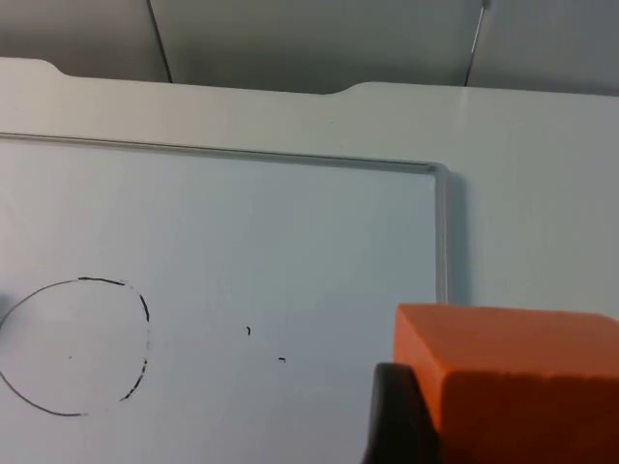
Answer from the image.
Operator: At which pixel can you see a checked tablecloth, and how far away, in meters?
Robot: Checked tablecloth not visible.
Operator: So how far is the surface at (605, 67) from the surface at (580, 100)? Answer in meters. Just the number.
Robot: 0.048
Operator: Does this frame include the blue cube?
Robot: No.
Operator: Find the depth of the hand-drawn black marker circle. Answer in meters. Just the number.
Robot: 0.522
Operator: how far is the surface at (295, 391) from the surface at (461, 425) in real life
Answer in meters. Just the number.
Robot: 0.415
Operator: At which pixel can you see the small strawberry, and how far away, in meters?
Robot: Not in view.
